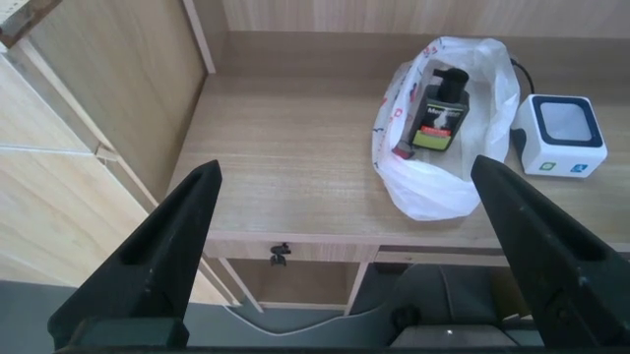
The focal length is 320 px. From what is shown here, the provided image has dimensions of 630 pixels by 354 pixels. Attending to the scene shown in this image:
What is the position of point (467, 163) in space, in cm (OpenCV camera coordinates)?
(23.0, -3.2, 48.3)

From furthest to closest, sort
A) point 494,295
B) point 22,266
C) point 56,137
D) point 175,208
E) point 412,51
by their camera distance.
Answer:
1. point 494,295
2. point 22,266
3. point 412,51
4. point 56,137
5. point 175,208

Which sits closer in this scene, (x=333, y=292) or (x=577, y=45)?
(x=577, y=45)

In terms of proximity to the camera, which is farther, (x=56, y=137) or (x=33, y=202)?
(x=33, y=202)

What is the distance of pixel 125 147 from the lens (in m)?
0.41

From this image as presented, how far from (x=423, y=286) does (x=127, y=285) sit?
1.10 m

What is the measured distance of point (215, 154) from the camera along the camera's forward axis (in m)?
0.50

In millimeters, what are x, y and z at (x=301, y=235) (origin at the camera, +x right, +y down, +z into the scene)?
(-13, 65, 429)

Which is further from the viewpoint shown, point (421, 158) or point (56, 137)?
point (421, 158)

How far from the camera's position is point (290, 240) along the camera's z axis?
0.44 metres

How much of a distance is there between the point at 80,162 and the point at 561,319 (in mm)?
455

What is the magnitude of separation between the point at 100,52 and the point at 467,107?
436 mm

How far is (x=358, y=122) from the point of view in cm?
53.4

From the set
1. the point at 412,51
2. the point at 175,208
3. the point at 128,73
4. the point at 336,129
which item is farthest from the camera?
the point at 412,51

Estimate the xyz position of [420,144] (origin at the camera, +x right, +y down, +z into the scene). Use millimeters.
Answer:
(165, -62, 496)

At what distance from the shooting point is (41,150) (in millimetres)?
371

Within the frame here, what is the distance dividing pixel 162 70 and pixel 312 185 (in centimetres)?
27.1

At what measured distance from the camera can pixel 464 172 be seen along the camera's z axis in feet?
1.56

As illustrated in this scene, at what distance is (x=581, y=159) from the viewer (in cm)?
44.2

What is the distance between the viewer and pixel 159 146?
1.580ft

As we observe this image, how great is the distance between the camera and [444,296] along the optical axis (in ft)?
3.41

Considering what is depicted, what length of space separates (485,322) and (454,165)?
75.0cm

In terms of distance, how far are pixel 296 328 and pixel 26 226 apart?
72.0 centimetres
